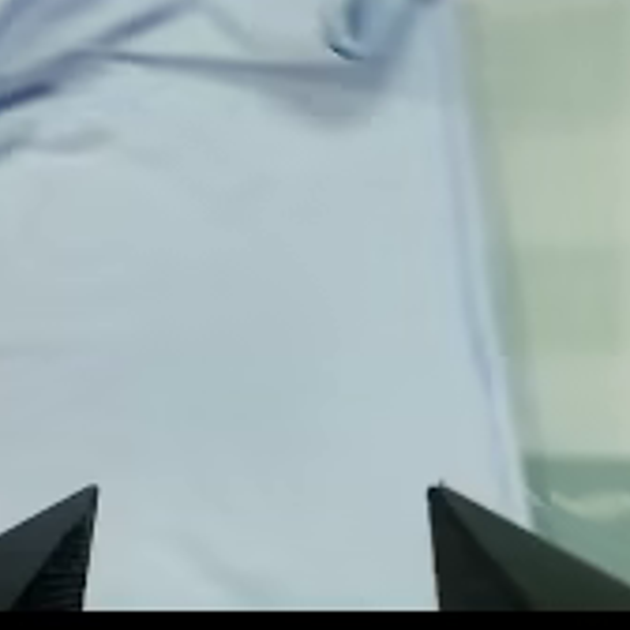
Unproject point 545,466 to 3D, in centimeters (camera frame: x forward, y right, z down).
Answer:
(31.9, 8.4, 5.6)

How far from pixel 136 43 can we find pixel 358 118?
4.27 inches

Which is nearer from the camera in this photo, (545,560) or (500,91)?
(545,560)

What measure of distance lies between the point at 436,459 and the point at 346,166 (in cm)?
11.9

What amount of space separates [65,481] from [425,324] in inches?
9.38

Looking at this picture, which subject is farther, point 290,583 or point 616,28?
point 290,583

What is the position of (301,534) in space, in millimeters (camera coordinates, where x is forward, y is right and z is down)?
(384, -6, 99)

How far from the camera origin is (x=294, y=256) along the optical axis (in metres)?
0.353

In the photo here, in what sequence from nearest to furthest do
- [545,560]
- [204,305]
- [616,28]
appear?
[545,560]
[616,28]
[204,305]

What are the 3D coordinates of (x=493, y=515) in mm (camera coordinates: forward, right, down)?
(178, 36, 41)

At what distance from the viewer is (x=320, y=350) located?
35.7cm

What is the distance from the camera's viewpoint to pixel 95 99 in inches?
15.09

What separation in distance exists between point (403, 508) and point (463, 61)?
0.574ft

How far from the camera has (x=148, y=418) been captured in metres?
0.418

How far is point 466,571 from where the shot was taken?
0.563 feet

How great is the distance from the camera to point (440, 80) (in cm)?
30.3

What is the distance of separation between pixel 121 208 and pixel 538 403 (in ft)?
0.669

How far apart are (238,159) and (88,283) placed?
0.370 ft

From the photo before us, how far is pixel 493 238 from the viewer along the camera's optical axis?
12.11 inches

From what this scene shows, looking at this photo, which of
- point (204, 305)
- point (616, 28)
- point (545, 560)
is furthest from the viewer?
point (204, 305)

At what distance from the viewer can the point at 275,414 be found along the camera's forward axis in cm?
37.7

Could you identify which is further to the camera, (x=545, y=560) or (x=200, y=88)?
(x=200, y=88)

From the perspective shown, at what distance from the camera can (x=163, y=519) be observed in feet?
1.405
